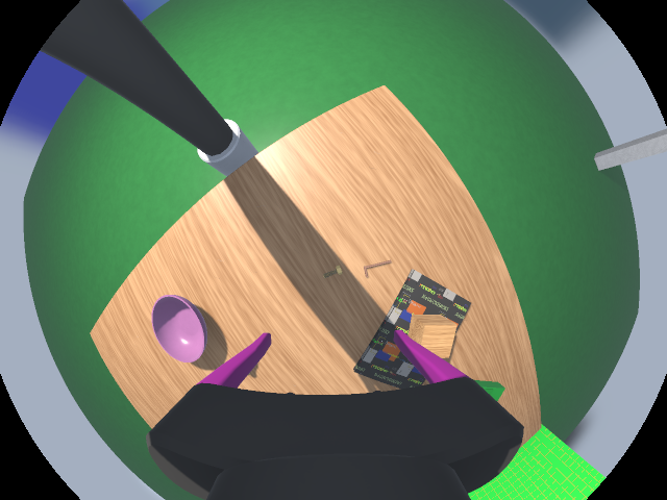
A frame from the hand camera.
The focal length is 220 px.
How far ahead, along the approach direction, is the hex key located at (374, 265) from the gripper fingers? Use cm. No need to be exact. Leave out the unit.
17
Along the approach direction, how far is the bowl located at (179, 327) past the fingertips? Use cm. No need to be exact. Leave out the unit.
17
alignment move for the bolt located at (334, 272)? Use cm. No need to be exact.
0 right, 4 up
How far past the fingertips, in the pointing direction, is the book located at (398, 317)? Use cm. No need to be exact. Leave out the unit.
17
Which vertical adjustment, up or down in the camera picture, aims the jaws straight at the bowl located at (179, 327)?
down
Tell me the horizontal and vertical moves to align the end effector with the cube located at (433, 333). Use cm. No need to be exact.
15 right, 5 down
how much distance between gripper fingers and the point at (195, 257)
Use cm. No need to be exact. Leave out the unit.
31
